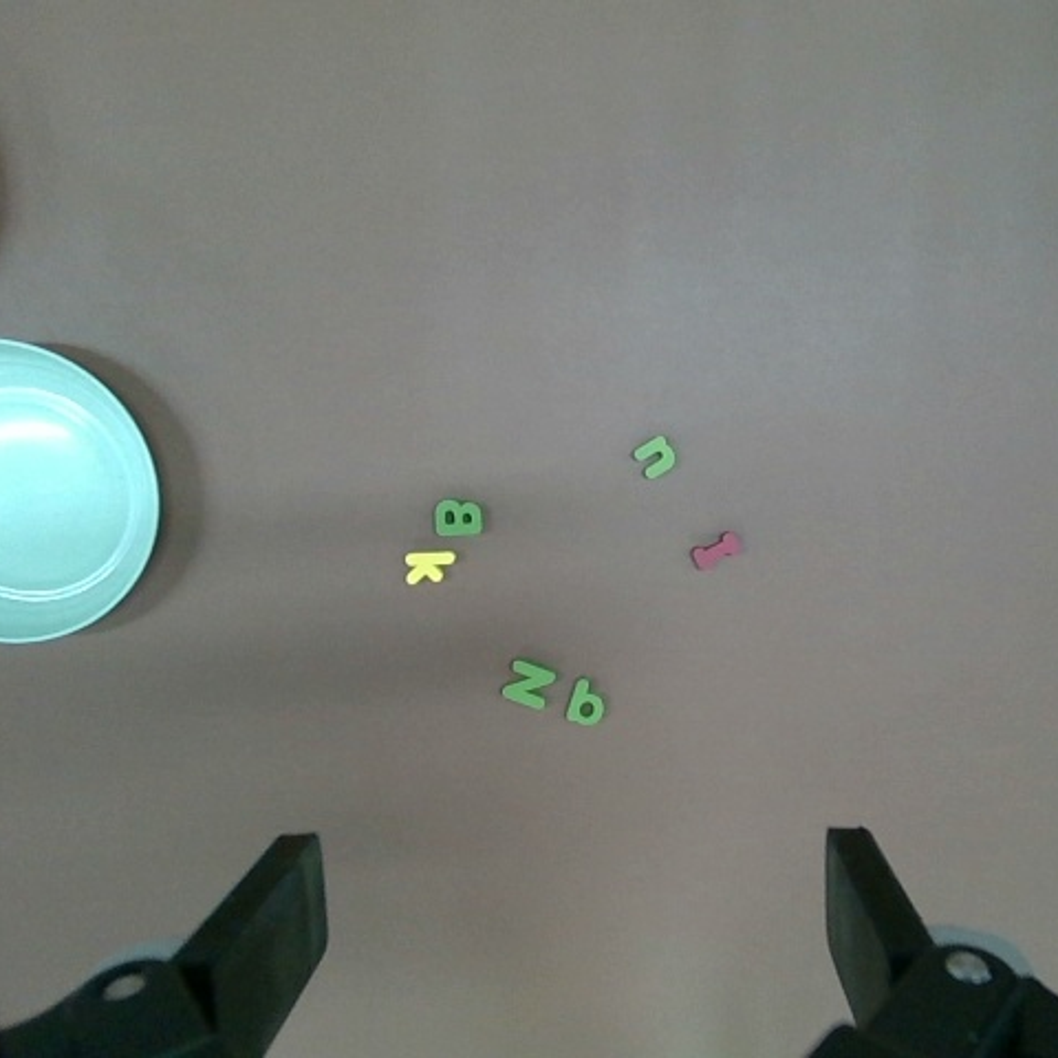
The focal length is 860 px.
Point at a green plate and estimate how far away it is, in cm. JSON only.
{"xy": [38, 463], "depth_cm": 56.4}
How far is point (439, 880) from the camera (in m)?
0.63
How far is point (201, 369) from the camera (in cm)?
56.5
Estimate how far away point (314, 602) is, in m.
0.59
